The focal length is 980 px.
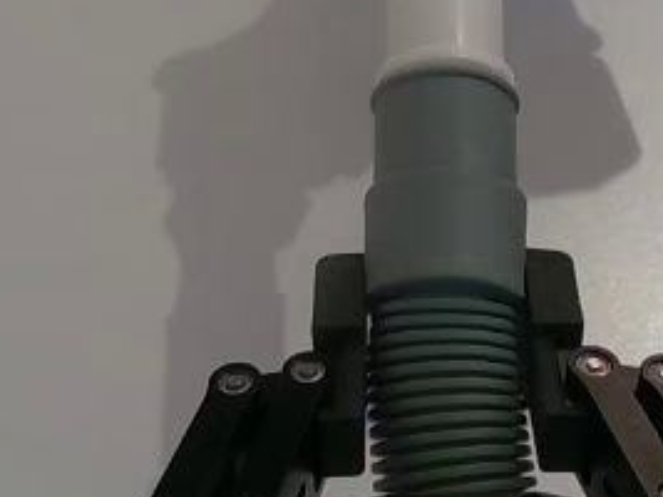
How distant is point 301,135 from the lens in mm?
307

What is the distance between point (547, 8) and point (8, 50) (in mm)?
182

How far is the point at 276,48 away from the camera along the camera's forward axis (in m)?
0.33

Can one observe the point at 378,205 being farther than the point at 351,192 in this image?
No

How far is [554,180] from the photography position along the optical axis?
305 millimetres

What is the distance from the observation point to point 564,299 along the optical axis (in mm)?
167

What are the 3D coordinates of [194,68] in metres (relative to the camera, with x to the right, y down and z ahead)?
(-0.044, -0.058, 0.317)

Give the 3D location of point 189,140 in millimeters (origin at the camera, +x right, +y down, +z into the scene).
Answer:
(-43, -33, 302)

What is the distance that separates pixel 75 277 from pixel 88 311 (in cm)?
1.1

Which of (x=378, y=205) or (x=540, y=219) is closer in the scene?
(x=378, y=205)

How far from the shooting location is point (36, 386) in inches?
9.96

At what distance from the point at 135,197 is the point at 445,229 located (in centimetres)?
14.4

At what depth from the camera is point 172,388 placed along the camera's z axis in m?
0.26

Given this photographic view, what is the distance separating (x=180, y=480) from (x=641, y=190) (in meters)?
0.21

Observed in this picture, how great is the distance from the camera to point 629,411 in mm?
148

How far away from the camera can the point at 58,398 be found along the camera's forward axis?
0.25 m

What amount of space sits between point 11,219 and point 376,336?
0.15 metres

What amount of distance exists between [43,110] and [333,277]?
0.533 feet

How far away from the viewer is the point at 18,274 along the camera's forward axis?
27.0cm

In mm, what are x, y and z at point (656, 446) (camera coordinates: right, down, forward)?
(48, 29, 144)
